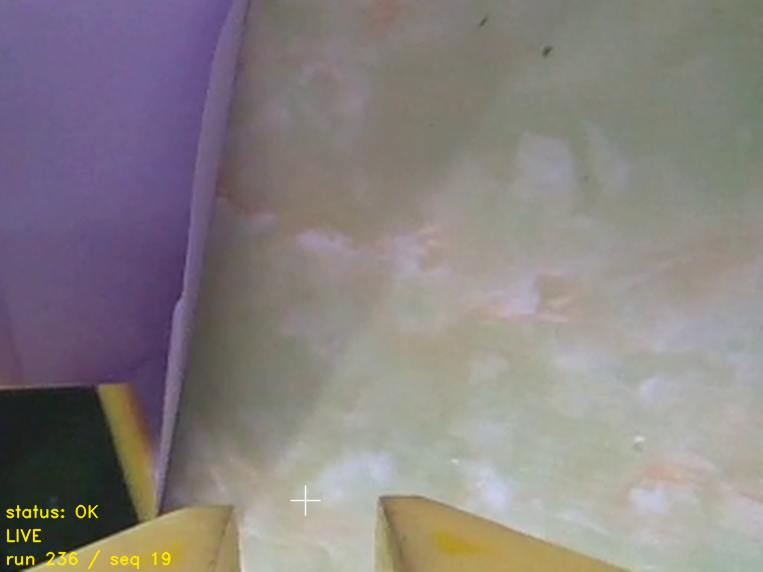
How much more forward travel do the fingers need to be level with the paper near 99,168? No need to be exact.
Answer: 16 cm
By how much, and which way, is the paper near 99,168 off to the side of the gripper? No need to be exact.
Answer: 5 cm to the left
